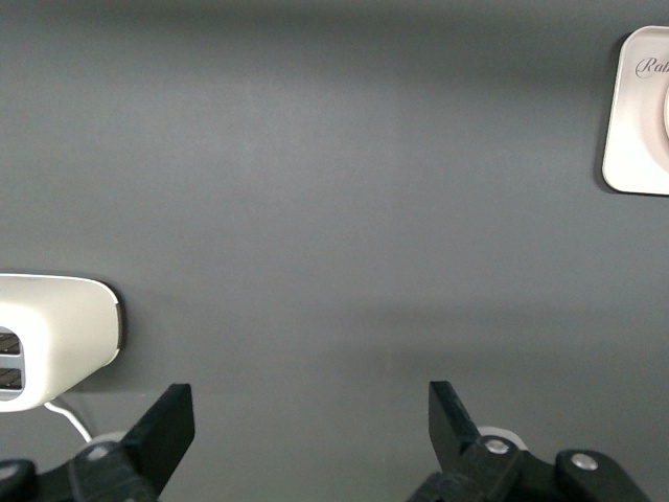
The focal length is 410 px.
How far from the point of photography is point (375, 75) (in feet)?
1.857

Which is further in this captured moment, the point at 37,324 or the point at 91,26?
the point at 91,26

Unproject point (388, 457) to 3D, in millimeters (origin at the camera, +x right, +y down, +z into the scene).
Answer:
(80, 320, 639)

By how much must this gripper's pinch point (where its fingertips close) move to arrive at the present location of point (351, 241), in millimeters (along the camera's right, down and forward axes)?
(31, -83, 432)

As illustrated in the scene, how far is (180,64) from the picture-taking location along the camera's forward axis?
1.861 feet

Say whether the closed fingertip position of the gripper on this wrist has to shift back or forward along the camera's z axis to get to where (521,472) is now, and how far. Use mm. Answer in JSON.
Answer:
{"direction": "back", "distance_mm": 65}

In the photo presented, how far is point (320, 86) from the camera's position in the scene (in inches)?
22.39

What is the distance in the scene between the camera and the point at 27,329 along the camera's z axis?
0.451m

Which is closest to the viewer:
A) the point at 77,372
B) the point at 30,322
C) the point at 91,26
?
the point at 30,322

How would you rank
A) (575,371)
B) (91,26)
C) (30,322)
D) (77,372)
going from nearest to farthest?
(30,322) → (77,372) → (91,26) → (575,371)

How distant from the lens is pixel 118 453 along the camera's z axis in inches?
4.14

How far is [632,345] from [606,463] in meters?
0.648

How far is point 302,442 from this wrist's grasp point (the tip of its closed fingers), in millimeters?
530

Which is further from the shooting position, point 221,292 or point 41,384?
point 221,292

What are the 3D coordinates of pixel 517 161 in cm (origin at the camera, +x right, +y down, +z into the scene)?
(25.9, -13.5, 57.9)

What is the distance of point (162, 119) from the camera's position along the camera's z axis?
57.8 cm

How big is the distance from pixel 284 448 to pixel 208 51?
604mm

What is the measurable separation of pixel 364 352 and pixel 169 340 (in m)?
0.300

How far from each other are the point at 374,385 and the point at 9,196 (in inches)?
24.20

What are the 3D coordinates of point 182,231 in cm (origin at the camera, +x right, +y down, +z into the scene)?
(-23.0, -3.5, 59.9)

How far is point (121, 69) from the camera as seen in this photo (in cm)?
56.9

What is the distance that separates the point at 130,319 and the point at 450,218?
1.662 feet

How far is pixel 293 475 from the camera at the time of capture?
2.116 ft

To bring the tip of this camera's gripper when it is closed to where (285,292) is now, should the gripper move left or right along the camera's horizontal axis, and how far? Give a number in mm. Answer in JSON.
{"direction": "left", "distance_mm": 67}

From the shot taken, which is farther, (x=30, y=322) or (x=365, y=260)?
(x=365, y=260)

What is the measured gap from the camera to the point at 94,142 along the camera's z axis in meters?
0.583

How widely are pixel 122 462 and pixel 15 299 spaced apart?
503 millimetres
